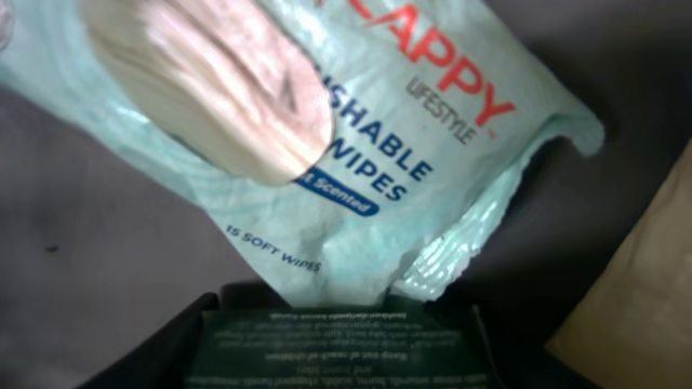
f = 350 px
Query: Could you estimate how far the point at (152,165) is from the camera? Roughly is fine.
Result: About 7 centimeters.
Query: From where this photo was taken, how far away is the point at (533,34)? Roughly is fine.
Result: About 7 centimeters.
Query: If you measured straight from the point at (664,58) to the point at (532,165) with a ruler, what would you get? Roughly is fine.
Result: About 3 centimeters.
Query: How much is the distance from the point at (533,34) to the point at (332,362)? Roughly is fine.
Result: About 8 centimeters.
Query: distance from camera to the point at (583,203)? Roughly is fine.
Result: About 8 centimeters.
